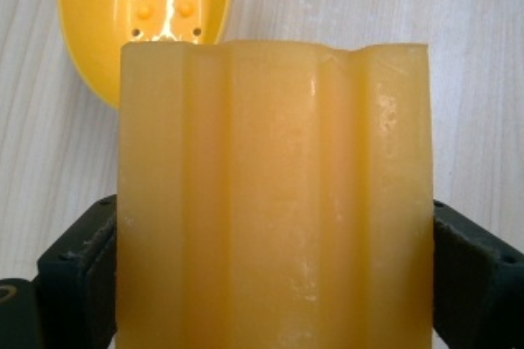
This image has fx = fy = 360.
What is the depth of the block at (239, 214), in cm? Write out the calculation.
Real size: about 6.7 cm
Edges: (119, 214), (432, 214)
Size in pixels = 432 - 119 = 313 px
Depth = focal length * real size / size in pixels = 360 * 6.7 / 313 = 7.7 cm
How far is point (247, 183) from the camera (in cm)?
7.4
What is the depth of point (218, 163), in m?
0.075
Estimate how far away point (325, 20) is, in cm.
19.9
